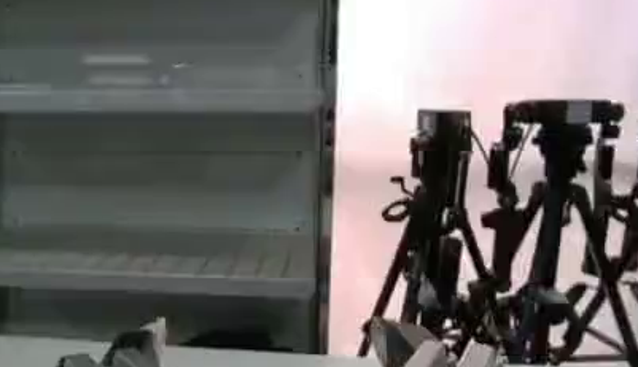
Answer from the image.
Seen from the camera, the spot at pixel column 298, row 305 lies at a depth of 137.7 centimeters.
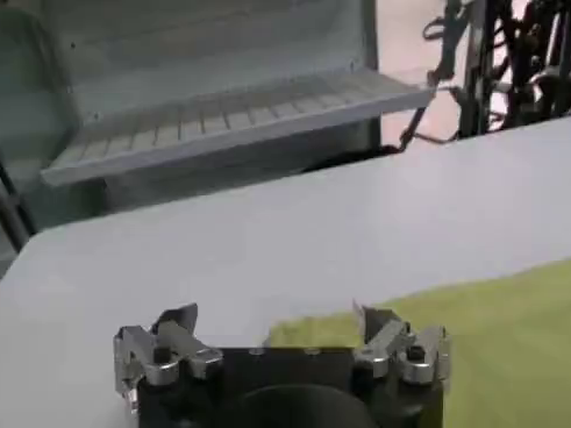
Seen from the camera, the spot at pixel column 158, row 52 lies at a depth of 105.5 centimeters.
